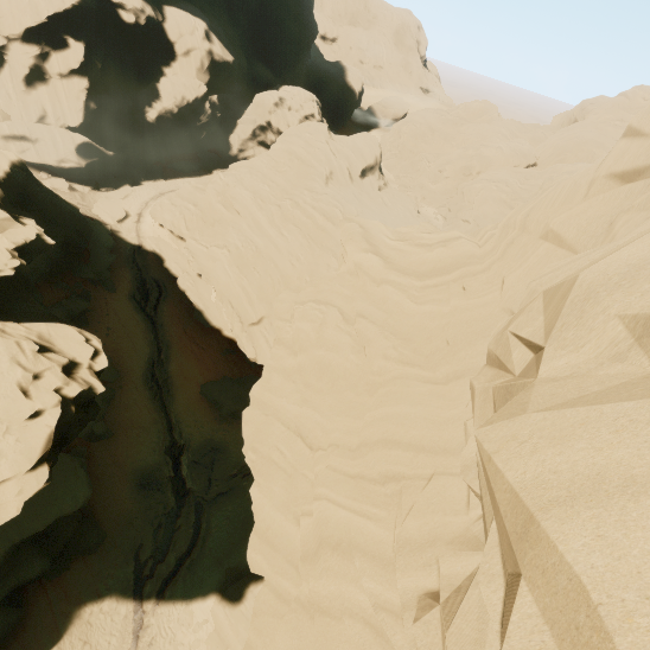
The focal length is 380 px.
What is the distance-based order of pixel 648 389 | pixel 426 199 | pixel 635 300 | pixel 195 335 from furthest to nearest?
pixel 426 199, pixel 195 335, pixel 635 300, pixel 648 389

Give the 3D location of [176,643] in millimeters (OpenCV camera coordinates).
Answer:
(-8483, 18239, 22988)

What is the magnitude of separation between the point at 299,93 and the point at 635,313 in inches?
2676

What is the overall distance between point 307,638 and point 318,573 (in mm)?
1200

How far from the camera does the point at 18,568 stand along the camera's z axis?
22262 millimetres

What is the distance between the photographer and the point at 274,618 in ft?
31.1

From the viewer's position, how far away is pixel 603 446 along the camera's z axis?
1902mm

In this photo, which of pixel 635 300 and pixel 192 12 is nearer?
pixel 635 300

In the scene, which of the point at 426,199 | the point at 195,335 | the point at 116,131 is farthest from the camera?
the point at 426,199

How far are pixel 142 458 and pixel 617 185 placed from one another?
33.2 m

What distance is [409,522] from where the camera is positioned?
22.9 ft

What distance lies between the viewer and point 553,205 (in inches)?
366

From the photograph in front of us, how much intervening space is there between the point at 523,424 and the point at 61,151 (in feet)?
179

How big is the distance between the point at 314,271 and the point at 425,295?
73.9ft

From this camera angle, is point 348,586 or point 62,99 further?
point 62,99

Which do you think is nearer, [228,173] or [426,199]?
[228,173]

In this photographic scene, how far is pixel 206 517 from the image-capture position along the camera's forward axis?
28629 millimetres

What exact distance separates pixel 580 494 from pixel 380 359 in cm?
1082

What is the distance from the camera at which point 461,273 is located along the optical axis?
1233 centimetres

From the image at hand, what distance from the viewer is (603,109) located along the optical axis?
55976 millimetres

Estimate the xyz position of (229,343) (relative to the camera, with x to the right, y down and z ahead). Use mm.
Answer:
(-9111, 1692, 37147)

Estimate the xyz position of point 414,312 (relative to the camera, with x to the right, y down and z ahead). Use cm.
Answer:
(313, -45, 1302)

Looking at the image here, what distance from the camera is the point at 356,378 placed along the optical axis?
43.1 feet
